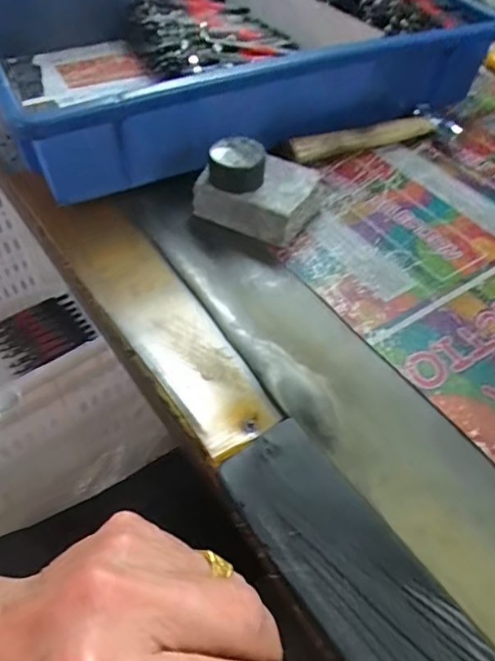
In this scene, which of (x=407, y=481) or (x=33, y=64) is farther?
(x=33, y=64)

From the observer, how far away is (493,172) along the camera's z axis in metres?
0.404

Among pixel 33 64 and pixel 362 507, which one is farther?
pixel 33 64

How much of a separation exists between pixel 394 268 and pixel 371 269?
0.053ft

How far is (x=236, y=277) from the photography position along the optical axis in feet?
1.046

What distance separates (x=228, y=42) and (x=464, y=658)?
465mm

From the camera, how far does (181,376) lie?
0.879ft

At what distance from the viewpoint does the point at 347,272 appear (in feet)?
1.085

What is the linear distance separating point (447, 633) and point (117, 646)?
0.135 meters

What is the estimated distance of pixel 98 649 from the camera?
0.415ft

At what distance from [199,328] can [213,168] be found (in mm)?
112

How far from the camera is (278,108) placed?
42.4cm

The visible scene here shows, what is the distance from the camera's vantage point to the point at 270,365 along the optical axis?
0.905ft

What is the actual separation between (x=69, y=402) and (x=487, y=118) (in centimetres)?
47.2

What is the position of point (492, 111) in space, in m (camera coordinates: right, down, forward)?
(0.233, -0.208, 0.472)

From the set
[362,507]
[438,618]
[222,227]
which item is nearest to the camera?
[438,618]

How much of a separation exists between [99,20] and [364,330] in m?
0.447

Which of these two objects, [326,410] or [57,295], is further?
[57,295]

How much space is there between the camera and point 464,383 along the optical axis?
0.279 m

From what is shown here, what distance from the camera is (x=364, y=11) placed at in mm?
421

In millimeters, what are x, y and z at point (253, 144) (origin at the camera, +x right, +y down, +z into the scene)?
(4, -125, 334)

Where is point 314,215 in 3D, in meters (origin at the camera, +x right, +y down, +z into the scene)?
(0.049, -0.085, 0.365)

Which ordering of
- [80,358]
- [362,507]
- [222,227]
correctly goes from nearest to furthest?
[362,507]
[222,227]
[80,358]
